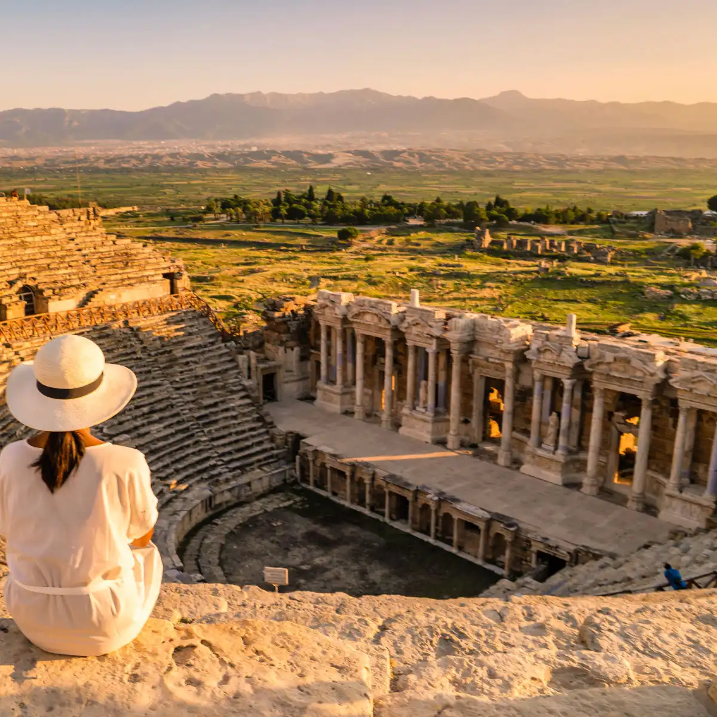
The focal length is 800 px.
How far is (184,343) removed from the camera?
109 ft

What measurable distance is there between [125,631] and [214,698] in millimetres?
867

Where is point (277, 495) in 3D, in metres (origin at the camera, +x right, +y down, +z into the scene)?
(-3.01, 5.08, 29.70)

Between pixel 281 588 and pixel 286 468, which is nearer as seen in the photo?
pixel 281 588

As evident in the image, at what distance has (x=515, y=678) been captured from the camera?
25.4 feet

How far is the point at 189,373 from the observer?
32.1 meters

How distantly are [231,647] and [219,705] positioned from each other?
32.9 inches

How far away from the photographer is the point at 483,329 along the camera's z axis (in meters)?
29.3

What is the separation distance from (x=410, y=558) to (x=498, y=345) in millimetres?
8301

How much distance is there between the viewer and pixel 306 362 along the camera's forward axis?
36844mm

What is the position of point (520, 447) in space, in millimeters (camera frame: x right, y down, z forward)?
(5901, 3240, 29125)

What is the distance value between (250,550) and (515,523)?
27.6 ft

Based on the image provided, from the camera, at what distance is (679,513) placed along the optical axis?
24.4 m

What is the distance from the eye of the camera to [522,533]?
2388cm

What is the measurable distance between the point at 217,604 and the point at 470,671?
5527 mm

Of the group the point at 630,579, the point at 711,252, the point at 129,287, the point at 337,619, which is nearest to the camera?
the point at 337,619

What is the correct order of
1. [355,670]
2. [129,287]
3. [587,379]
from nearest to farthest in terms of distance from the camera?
[355,670]
[587,379]
[129,287]

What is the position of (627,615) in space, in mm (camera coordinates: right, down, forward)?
(3691, 3519, 10938)

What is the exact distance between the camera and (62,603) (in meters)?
5.96

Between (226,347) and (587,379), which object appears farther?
(226,347)

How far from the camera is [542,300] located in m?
59.8

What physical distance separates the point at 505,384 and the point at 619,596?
13283 mm

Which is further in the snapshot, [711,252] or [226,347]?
[711,252]
